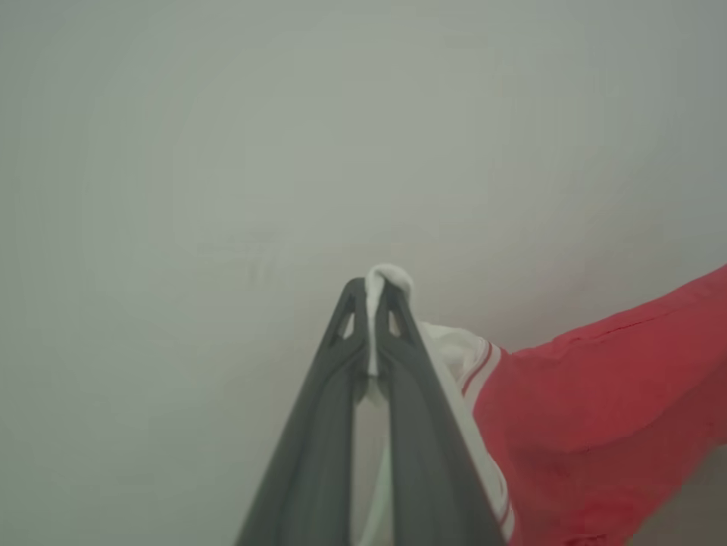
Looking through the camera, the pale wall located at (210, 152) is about 280 millimeters away.
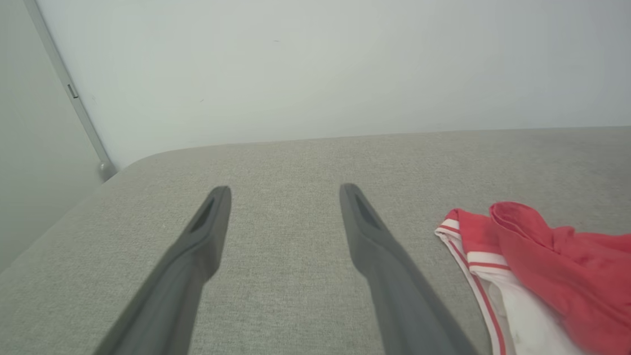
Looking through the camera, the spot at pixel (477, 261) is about 228 millimeters away.
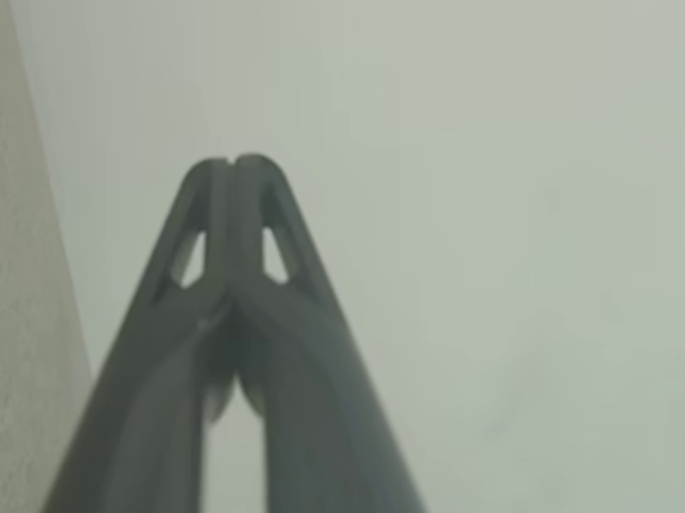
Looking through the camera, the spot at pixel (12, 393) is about 353 millimeters away.
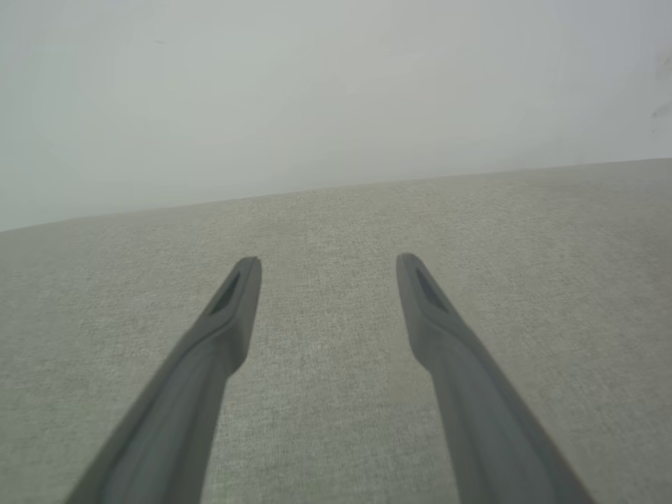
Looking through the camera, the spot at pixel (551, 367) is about 188 millimeters away.
